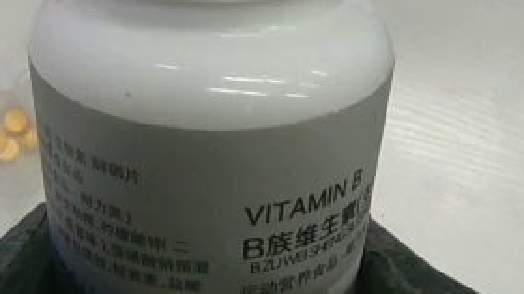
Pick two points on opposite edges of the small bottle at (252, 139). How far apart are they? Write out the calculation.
Physical size ≈ 4.5 cm
Opposite edges: (40, 139), (380, 139)
Size in pixels = 380 - 40 = 340 px
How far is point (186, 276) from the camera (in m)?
0.094
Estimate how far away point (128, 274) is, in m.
0.097
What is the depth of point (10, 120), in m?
0.324
